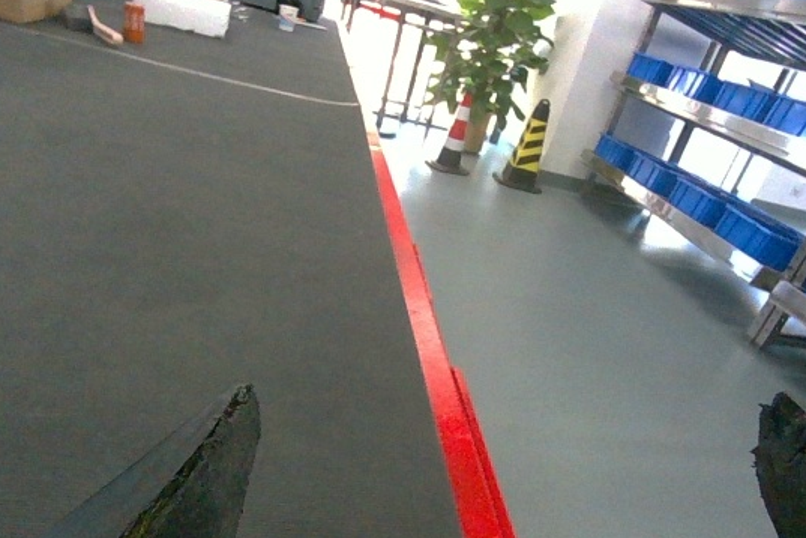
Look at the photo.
tcp to the red strip at (439, 368) along the approach axis, how far
Answer in cm. A rough figure will do. Reply in plain English. Answer: Projected onto the approach axis, the distance from the fingertips to the red strip at (439, 368) comes to 36 cm.
